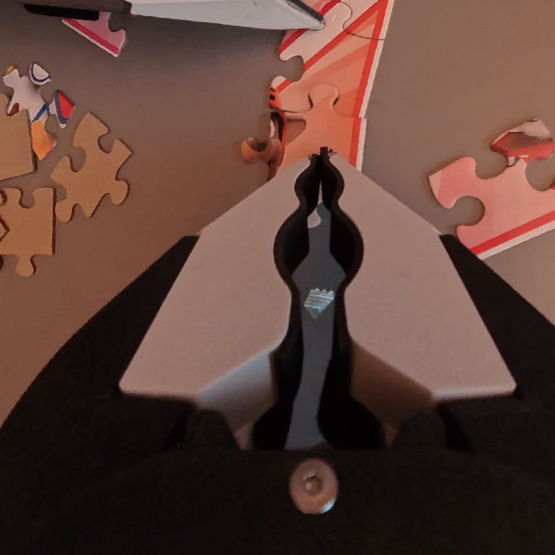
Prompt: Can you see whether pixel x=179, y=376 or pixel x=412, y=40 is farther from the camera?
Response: pixel x=412, y=40

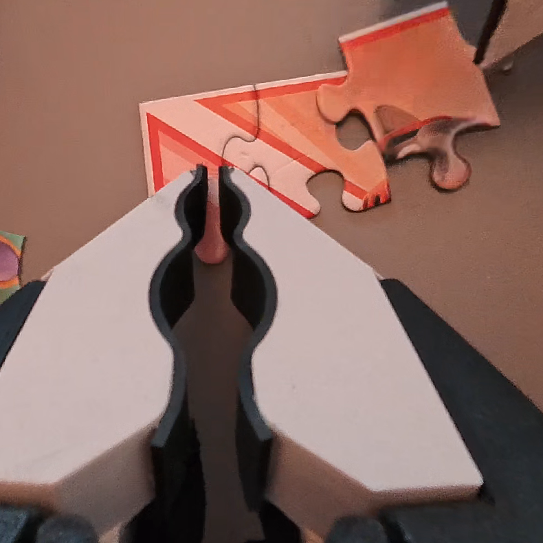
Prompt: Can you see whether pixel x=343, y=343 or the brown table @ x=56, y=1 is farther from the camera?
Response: the brown table @ x=56, y=1

